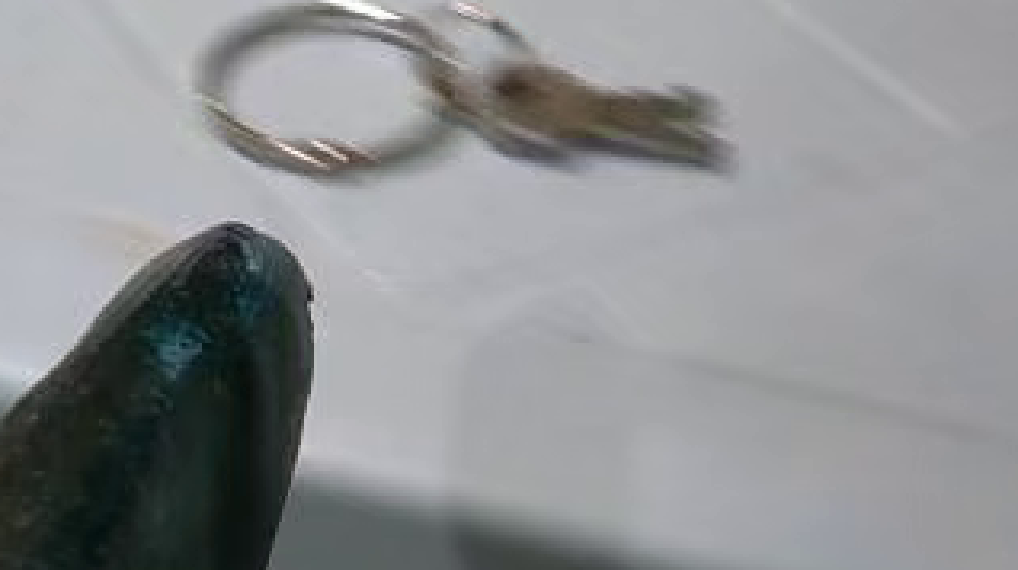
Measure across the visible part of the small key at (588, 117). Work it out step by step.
Real size ≈ 4.5 cm
Edges: (478, 99), (721, 139)
Size in the image = √((721 - 478)² + (139 - 99)²) = 246 px
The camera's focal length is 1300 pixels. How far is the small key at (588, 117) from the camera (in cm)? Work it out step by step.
Distance = focal length · real size / size in the image = 1300 · 4.5 / 246 = 23.8 cm
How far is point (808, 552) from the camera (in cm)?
17.2
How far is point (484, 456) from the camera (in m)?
0.18
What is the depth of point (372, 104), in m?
0.23
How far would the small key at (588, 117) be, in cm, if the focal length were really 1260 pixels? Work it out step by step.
Distance = focal length · real size / size in the image = 1260 · 4.5 / 246 = 23.0 cm
